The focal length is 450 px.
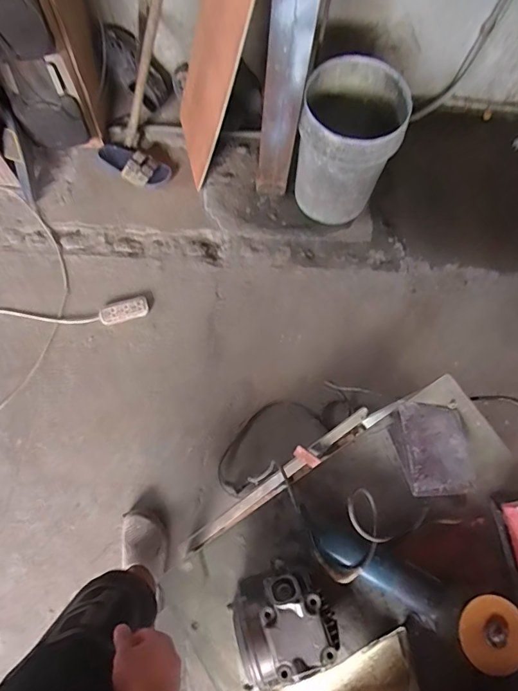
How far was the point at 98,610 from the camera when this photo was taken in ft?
2.075

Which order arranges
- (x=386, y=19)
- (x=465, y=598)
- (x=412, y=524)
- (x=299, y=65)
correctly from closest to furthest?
1. (x=465, y=598)
2. (x=412, y=524)
3. (x=299, y=65)
4. (x=386, y=19)

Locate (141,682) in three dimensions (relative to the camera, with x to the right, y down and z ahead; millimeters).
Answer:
(-121, 348, 460)

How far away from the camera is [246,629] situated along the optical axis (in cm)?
55.1

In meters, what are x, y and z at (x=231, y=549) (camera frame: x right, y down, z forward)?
(-0.040, 0.301, 0.657)

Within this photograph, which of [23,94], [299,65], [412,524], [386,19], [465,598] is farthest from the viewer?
[386,19]

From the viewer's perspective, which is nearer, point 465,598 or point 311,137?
point 465,598

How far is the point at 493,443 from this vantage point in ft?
2.391

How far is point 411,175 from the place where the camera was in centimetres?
156.6

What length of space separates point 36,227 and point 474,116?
156.5 centimetres

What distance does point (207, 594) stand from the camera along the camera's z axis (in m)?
0.638

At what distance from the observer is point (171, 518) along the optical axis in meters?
1.206

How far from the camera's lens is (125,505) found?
1204 millimetres

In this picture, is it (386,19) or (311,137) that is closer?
(311,137)

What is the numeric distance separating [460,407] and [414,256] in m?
0.856

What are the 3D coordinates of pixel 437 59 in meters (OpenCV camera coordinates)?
(0.582, -0.933, 1.454)

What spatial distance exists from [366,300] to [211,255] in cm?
50.7

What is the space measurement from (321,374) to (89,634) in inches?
35.28

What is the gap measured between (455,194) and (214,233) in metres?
0.872

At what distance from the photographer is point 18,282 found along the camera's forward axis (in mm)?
1305

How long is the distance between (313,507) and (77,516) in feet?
2.580

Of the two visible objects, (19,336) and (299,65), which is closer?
(299,65)

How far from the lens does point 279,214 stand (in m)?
1.471
